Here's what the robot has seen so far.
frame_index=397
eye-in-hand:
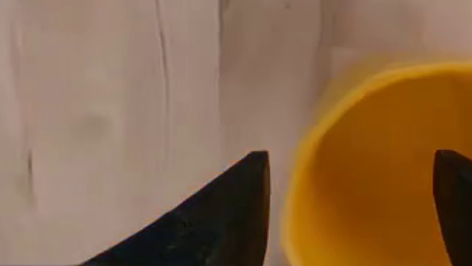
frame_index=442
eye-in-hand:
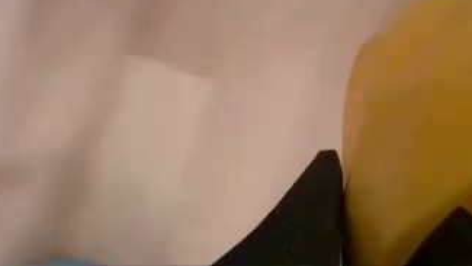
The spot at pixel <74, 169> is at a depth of 26.5 centimeters.
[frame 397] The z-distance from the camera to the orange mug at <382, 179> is 22.0 centimeters.
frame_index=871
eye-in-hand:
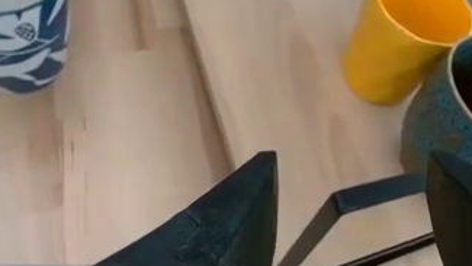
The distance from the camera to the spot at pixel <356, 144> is 38.7 centimeters.
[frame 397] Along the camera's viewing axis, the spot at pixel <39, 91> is 24.3 centimeters out.
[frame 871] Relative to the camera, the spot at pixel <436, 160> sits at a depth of 9.7 centimeters.
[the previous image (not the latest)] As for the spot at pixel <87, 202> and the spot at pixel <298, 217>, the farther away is the spot at pixel <87, 202>.
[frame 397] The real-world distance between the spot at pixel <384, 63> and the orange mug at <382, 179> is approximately 5.7 centimeters.
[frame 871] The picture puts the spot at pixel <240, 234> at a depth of 7.1 centimeters.
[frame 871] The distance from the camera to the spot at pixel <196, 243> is 6.7 centimeters.
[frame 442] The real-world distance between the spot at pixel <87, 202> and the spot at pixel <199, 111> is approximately 7.8 centimeters.
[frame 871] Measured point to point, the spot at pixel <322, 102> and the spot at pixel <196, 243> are 34.7 centimeters apart.
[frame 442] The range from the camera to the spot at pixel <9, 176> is 26.5 centimeters.
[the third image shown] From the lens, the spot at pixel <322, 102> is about 40.2 centimeters away.
